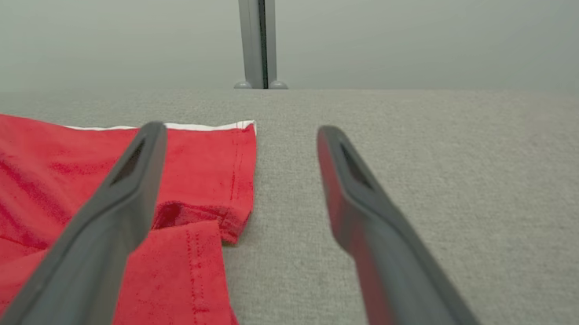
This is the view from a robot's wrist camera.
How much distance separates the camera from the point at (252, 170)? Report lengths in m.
0.292 metres.
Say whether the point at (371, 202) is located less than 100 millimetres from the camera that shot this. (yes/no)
Yes.
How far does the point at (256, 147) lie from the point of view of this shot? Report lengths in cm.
32.4 centimetres.
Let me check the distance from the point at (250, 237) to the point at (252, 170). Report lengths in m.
0.058 metres.
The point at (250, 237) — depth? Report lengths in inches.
9.9 inches.
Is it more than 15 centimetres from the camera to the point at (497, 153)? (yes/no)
Yes.
